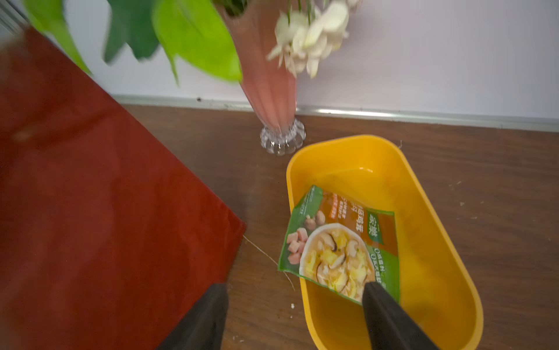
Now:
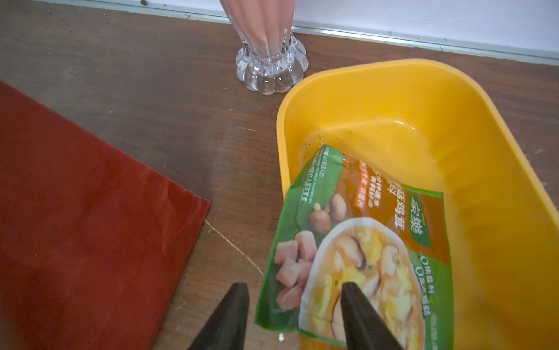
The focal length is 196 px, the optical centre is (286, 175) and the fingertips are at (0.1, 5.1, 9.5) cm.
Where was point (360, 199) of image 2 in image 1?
[332, 213]
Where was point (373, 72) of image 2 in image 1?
[340, 144]
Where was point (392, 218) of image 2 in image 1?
[354, 225]
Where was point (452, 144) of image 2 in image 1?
[393, 182]
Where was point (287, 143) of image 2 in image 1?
[292, 185]
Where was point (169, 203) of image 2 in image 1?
[228, 220]
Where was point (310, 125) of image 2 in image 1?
[307, 174]
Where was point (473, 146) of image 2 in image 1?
[400, 183]
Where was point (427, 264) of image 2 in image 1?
[379, 253]
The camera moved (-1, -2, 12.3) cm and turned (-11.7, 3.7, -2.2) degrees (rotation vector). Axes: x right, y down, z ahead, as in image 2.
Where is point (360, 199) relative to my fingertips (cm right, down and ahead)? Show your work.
In image 1: (332, 213)
Lens distortion: small
With the camera's turn undone = (332, 213) rotated by (11.7, -3.7, 2.2) degrees = (317, 174)
Shift in x = 317 - 360 = -43 px
Pixels from centre = 317 - 286 = 31 px
Depth = (focal length · move right - pixels from centre · move ahead) / shift = (196 · (-1) - 31 · 12.3) / (-43) = (-196 - 381.3) / (-43) = -577.3 / (-43) = 13.4 cm
Right of the camera ≈ 5.0 cm
Down from the camera ≈ 1.5 cm
Offset = (right, down, depth) - fingertips = (5.0, 1.5, 13.4) - (0.1, 5.1, 9.5) = (4.9, -3.6, 3.9) cm
Would the fingertips close on that exact spot? no
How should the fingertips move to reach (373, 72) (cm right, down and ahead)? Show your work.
In image 1: (340, 144)
Lens distortion: small
With the camera's turn undone = (340, 144) rotated by (11.7, -3.7, 2.2) degrees = (331, 104)
Shift in x = 331 - 373 = -42 px
Pixels from centre = 331 - 286 = 45 px
Depth = (focal length · move right - pixels from centre · move ahead) / shift = (196 · (-1) - 45 · 12.3) / (-42) = (-196 - 553.5) / (-42) = -749.5 / (-42) = 17.8 cm
Right of the camera ≈ 8.0 cm
Down from the camera ≈ -8.8 cm
Offset = (right, down, depth) - fingertips = (8.0, -8.8, 17.8) - (0.1, 5.1, 9.5) = (7.9, -13.9, 8.3) cm
Would the fingertips close on that exact spot? no
